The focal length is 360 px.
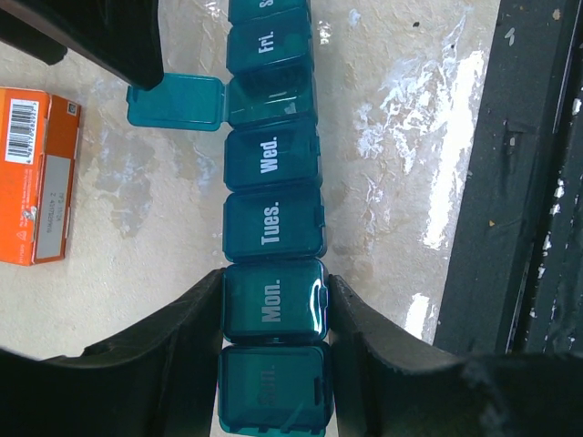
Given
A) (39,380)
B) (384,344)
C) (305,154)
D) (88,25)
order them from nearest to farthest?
(39,380) → (384,344) → (88,25) → (305,154)

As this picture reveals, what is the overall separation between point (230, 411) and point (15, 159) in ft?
0.608

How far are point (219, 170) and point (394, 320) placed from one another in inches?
4.99

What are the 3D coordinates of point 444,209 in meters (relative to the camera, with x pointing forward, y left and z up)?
(0.182, -0.076, 0.006)

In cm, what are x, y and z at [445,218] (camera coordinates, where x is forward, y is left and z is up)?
(18.2, -7.7, 0.2)

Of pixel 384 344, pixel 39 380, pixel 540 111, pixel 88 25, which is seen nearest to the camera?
pixel 39 380

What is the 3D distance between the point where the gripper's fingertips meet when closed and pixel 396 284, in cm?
7.3

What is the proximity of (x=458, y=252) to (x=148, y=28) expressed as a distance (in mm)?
172

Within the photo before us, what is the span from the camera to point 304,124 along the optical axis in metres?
0.141

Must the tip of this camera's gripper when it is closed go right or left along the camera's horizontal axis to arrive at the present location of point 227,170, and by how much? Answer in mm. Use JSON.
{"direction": "left", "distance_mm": 20}

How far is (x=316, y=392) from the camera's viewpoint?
11.3 centimetres

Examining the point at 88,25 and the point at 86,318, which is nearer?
the point at 88,25

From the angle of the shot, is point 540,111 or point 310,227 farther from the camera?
point 540,111

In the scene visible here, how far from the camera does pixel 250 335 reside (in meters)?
0.125

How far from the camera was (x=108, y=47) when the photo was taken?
116 millimetres

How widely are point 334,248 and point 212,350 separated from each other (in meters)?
0.096

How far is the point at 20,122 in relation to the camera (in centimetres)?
19.6

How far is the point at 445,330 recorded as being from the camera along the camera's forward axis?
0.184m

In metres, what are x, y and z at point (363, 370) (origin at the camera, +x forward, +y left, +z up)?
(0.071, -0.013, -0.030)

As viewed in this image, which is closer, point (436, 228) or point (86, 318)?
point (436, 228)

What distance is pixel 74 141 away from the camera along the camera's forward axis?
0.215 metres

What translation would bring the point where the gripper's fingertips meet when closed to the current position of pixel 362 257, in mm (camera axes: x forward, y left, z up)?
(42, -43, 5)

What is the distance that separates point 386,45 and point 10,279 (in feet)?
0.891

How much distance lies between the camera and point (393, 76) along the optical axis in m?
0.184

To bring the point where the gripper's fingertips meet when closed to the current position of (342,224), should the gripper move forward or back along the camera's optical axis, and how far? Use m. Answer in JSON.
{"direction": "forward", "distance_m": 0.043}

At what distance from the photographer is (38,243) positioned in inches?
7.89

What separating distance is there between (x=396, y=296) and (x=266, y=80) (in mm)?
125
